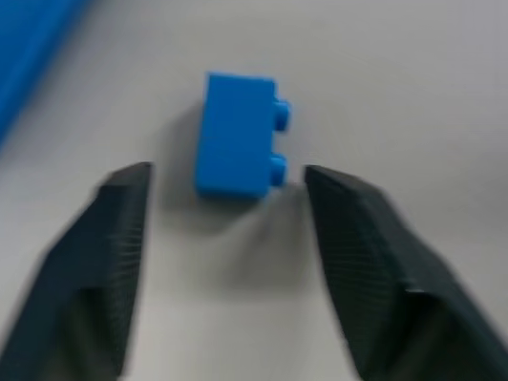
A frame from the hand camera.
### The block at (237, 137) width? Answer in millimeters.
Around 19 millimeters.

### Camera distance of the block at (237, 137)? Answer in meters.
Around 0.098 meters.

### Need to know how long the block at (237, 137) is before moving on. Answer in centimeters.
Around 3.3 centimeters.

